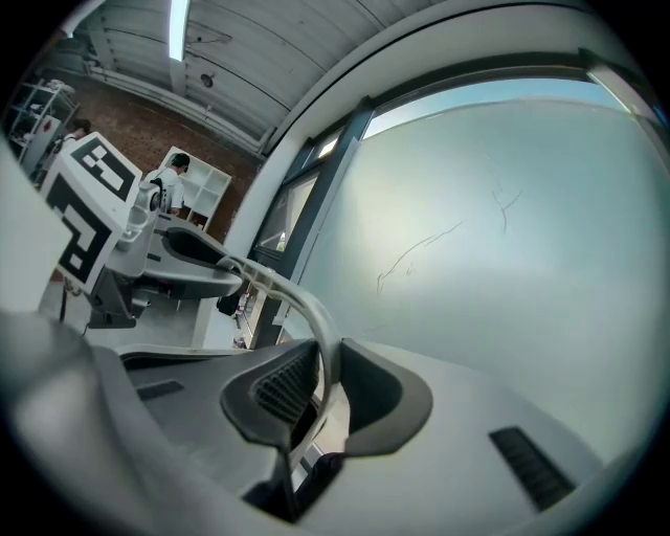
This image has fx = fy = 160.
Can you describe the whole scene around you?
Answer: You are in an indoor space with a pale ceiling, a bright strip light and a large frosted window on the right. Grey and black gripper parts fill the foreground, with black-and-white square-patterned markers on the left. Further back, people are near white shelving and a brick wall.
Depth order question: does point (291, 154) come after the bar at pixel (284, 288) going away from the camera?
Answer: Yes
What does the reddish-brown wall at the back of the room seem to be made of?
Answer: It seems to be made of brick.
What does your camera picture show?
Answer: It shows a wide, round fisheye view of a room with a large frosted window, grey and black gripper parts up close, and people in the background.
